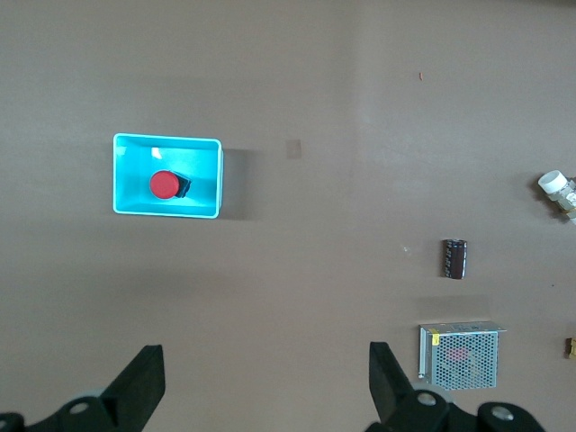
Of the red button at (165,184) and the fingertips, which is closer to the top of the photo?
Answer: the red button at (165,184)
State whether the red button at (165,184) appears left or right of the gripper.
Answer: left
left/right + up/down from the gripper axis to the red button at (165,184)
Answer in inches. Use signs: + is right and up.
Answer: [-6.2, 3.2]
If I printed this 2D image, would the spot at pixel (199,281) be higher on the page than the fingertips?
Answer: yes
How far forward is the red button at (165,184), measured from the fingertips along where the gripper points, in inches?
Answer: 12.2
